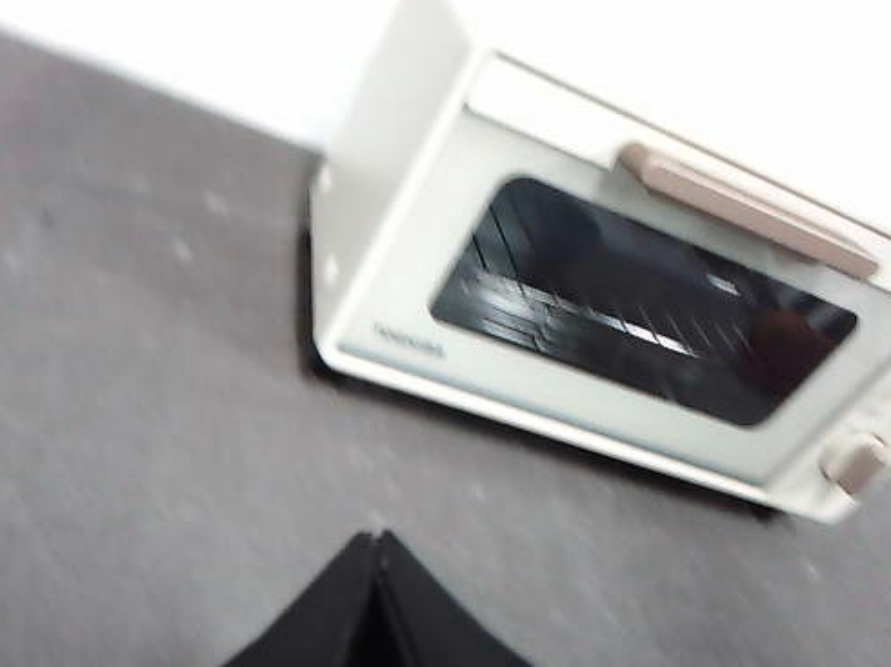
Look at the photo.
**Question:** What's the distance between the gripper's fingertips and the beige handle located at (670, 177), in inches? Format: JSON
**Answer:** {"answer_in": 11.2}

